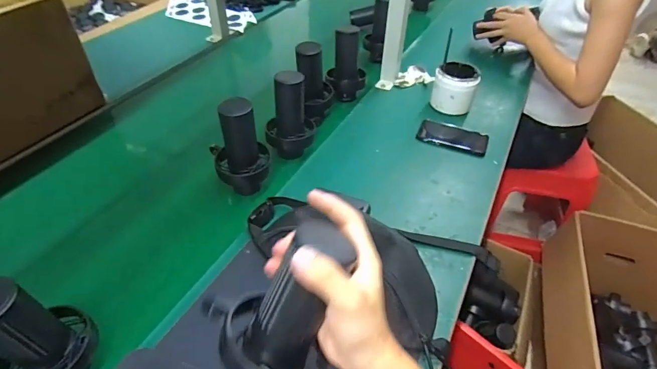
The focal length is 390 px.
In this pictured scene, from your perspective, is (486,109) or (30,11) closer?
(30,11)

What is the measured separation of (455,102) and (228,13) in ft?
2.914

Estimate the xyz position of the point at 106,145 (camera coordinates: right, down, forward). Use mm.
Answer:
(-526, -93, 927)

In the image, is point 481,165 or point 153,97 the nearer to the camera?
point 481,165

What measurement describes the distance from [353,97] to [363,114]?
3.22 inches

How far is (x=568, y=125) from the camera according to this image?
1.161m

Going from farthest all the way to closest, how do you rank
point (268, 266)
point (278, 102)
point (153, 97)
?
point (153, 97), point (278, 102), point (268, 266)

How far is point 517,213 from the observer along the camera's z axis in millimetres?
1920

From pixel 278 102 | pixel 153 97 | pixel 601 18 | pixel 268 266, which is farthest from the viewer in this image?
pixel 153 97

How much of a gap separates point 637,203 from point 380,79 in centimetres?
102.1

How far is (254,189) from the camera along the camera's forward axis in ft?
2.383

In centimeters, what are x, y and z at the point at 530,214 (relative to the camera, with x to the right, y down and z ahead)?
(97.7, 14.4, 189.0)

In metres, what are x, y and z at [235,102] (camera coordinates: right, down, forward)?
(-0.146, -0.130, 0.615)

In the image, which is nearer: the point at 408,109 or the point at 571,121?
the point at 408,109

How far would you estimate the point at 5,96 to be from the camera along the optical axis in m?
0.793

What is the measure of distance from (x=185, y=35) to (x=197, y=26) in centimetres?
9.1

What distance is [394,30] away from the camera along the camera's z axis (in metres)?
0.954

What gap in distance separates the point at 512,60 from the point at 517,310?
2.510ft

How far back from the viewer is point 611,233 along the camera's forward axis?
4.487 ft

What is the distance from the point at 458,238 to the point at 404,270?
170 millimetres

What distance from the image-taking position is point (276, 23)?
144.2 cm

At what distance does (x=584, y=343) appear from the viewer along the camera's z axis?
956 mm

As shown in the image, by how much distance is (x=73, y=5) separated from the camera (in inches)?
66.20
